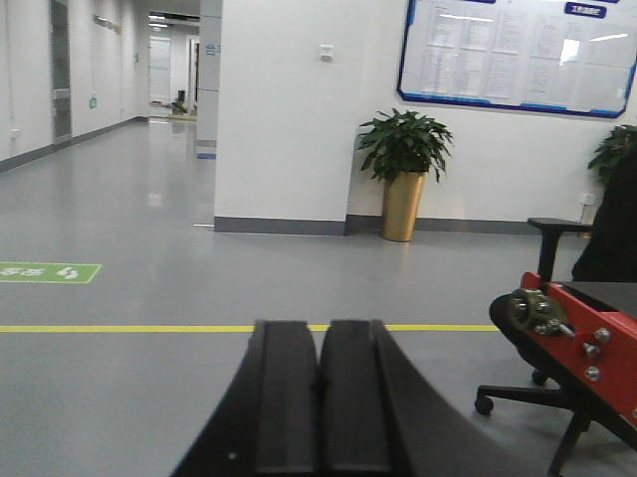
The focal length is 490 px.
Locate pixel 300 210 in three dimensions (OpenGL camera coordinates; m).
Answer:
(-0.132, 0.091, -3.361)

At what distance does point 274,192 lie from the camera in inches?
130.14

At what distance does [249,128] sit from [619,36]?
2.835m

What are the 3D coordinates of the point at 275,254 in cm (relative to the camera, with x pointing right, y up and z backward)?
(-26.4, -19.0, -292.0)

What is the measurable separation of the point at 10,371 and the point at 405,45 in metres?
2.997

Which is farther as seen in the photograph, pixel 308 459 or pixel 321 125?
pixel 321 125

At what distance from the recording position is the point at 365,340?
10.8cm

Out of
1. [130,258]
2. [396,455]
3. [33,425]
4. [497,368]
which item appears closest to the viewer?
[396,455]

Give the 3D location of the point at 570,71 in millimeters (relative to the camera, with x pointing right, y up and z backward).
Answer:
(1871, 1138, -3662)

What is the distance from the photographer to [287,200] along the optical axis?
3.332m

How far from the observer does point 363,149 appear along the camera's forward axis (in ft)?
11.315

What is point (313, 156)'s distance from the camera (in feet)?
10.785

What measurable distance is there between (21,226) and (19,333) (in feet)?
4.756

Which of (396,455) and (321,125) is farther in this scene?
(321,125)

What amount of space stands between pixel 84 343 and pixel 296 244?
1.539 meters

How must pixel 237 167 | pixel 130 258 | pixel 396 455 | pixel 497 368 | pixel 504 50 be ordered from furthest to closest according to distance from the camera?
pixel 504 50, pixel 237 167, pixel 130 258, pixel 497 368, pixel 396 455

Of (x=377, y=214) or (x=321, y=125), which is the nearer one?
(x=321, y=125)

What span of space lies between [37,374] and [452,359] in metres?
1.480

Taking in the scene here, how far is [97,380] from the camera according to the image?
1.606 m

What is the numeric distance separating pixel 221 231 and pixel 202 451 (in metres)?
3.286

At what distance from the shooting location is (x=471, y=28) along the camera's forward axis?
11.429ft

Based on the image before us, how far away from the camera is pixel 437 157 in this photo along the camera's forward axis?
3.292 meters

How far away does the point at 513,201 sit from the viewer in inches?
150.95
